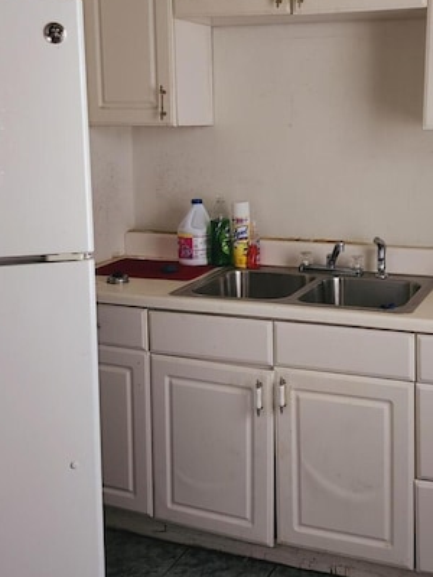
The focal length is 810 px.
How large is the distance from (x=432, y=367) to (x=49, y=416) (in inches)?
45.2

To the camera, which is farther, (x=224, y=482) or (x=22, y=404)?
(x=224, y=482)

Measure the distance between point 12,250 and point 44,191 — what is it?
0.12 metres

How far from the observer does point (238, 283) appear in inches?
113

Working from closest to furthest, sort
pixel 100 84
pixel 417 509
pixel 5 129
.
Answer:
pixel 5 129 → pixel 417 509 → pixel 100 84

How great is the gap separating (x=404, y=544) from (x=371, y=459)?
0.26 meters

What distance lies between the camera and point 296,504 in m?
2.49

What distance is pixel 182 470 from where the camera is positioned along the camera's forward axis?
2.63m

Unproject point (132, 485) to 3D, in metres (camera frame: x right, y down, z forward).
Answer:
(-0.27, 0.64, 2.74)

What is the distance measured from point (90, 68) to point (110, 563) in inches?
64.3

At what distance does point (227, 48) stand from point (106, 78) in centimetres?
47

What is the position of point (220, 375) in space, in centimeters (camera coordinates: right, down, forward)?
(1, 26, 251)

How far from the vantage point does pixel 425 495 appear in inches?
90.8

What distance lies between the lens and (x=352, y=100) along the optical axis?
275 cm

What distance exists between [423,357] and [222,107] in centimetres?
127

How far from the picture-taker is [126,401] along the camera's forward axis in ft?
8.83

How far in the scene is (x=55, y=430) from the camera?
1519 millimetres

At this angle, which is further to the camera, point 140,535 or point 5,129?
point 140,535

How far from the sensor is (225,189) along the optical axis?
304 centimetres

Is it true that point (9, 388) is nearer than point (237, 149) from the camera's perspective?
Yes

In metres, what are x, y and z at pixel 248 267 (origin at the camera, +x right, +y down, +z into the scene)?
(0.12, -0.08, 2.91)

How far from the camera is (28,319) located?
148 cm

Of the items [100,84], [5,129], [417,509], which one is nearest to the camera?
[5,129]
